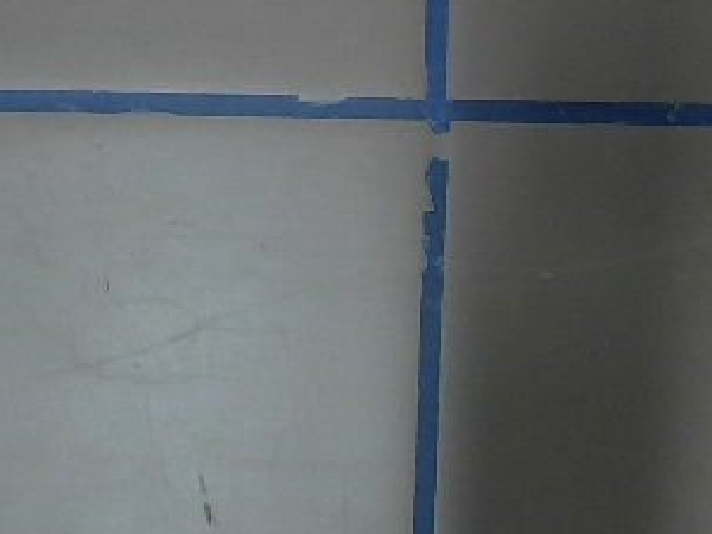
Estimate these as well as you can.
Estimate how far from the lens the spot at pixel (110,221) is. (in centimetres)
51.2 centimetres
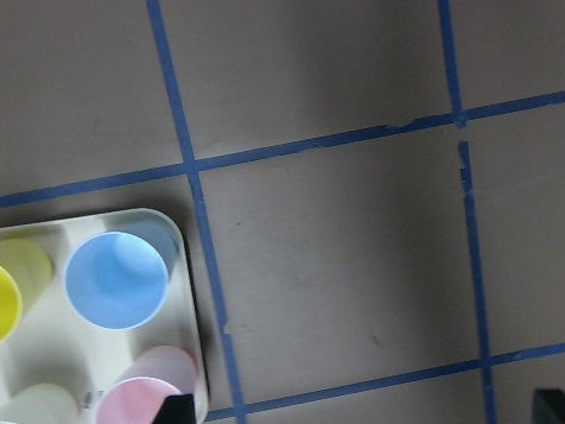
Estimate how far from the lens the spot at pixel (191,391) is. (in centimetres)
47.0 centimetres
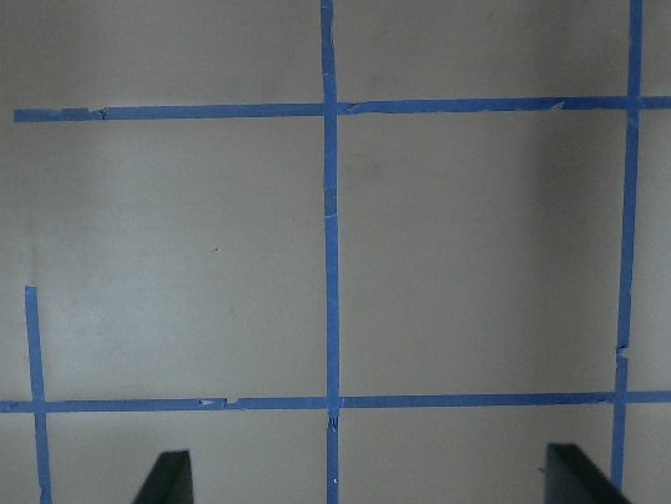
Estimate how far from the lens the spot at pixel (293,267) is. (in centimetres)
47.2 centimetres
